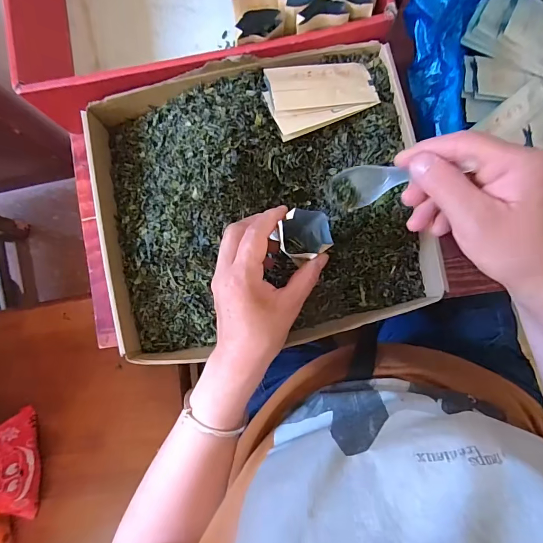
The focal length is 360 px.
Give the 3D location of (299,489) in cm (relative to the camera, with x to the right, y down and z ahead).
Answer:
(1.9, 14.6, 24.3)

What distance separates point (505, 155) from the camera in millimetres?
218

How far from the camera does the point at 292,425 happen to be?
13.33 inches

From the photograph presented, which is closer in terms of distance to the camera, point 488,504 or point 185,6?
point 488,504

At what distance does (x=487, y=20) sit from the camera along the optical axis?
0.401 m

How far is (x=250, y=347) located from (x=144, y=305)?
0.475 ft

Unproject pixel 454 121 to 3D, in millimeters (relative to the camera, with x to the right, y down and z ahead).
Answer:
(190, -155, 375)

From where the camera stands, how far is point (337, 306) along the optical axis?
392 mm

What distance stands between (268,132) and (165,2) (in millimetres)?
279

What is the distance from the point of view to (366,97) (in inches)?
14.42

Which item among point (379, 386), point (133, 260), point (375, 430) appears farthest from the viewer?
point (133, 260)

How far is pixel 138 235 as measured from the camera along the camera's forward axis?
385mm

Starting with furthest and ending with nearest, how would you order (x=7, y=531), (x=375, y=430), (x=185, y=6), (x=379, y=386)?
(x=7, y=531), (x=185, y=6), (x=379, y=386), (x=375, y=430)

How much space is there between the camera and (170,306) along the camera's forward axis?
1.257 ft

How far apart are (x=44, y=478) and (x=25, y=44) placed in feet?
2.001

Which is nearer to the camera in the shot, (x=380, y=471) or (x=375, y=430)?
(x=380, y=471)

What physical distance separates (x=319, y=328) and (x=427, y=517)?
19.0 centimetres

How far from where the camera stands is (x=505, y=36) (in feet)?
1.297

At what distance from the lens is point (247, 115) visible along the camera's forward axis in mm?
357

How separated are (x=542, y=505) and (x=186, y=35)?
1.876 ft

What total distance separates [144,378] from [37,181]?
82.7cm

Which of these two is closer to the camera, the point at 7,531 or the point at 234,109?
the point at 234,109

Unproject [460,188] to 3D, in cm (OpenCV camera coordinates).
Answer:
(11.9, -5.3, 22.9)
